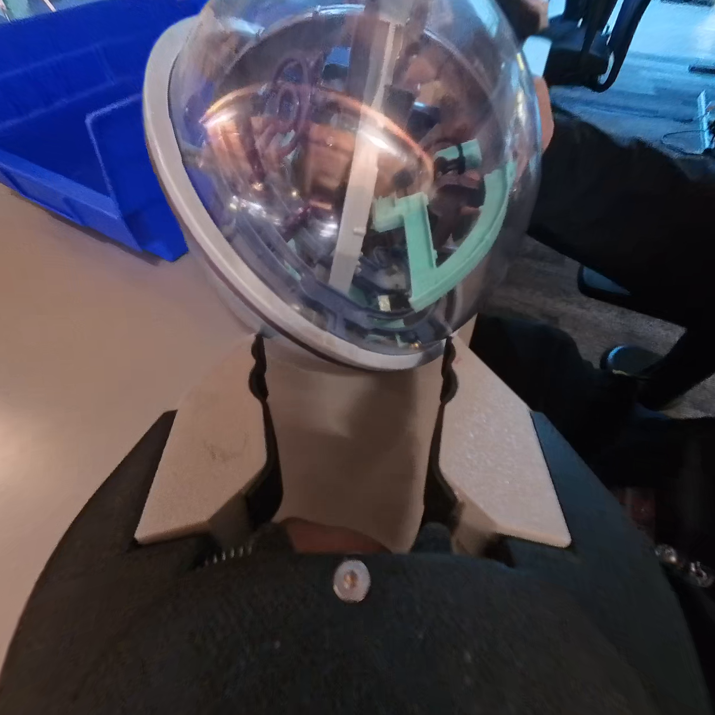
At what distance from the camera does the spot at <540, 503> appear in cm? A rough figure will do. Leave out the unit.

6

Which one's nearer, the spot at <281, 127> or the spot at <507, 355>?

spot at <281, 127>

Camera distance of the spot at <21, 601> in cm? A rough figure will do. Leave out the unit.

14

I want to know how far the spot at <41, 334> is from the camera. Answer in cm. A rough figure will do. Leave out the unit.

21

